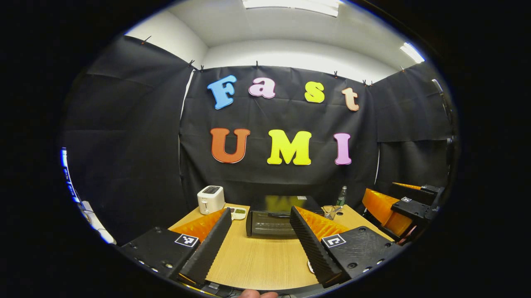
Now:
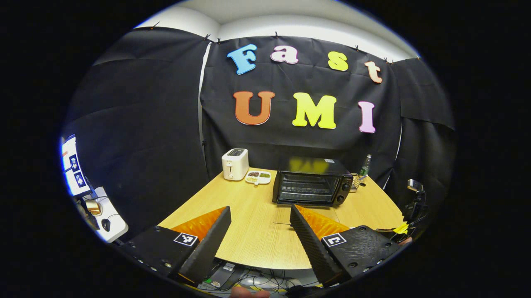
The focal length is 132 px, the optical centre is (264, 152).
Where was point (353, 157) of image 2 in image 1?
[328, 192]
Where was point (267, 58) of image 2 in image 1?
[245, 92]
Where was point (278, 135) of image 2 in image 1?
[253, 173]
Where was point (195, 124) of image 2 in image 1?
[173, 158]
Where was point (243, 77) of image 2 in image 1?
[221, 112]
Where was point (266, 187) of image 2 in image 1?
[241, 222]
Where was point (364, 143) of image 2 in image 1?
[340, 174]
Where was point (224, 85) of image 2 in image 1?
[202, 120]
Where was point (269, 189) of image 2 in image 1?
[244, 224]
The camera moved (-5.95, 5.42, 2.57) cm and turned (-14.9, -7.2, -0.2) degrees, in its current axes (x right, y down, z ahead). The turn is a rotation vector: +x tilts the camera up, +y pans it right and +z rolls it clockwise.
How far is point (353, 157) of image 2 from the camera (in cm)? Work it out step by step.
In image 1: (328, 192)
Lens distortion: too large to triangulate
Estimated depth: about 85.3 cm
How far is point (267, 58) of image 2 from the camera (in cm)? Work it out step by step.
In image 1: (245, 92)
Lens distortion: too large to triangulate
Estimated depth: about 76.6 cm
